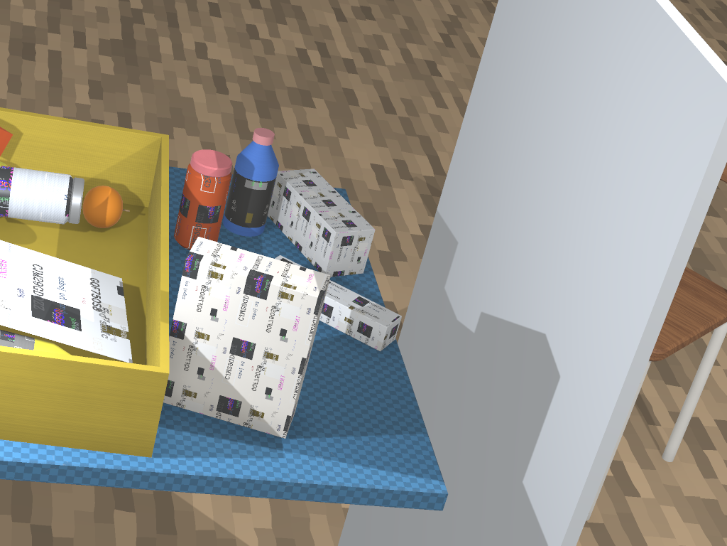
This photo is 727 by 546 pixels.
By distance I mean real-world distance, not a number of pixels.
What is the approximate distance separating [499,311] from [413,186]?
2433 mm

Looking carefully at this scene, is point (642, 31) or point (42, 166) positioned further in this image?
point (42, 166)

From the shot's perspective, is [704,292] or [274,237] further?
[704,292]

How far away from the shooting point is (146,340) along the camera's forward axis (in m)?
1.980

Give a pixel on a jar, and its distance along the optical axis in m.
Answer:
(40, 195), 2.062 m

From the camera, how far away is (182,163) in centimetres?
442.5

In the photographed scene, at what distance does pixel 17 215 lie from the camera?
2074 mm

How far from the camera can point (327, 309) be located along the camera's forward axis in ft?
6.987

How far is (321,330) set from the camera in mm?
2123

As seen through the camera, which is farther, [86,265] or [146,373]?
[86,265]

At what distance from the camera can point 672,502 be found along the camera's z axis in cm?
356.3

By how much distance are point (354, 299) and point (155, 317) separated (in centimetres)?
33.4

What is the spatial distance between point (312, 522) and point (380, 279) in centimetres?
106.3

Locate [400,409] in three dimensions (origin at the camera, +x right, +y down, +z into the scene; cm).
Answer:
(4.7, 17.6, 200.3)

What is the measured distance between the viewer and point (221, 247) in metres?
1.837

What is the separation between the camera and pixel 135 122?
15.029ft

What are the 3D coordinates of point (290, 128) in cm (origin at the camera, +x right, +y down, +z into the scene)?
(-22.5, -44.6, 479.9)

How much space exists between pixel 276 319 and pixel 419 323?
0.801 meters
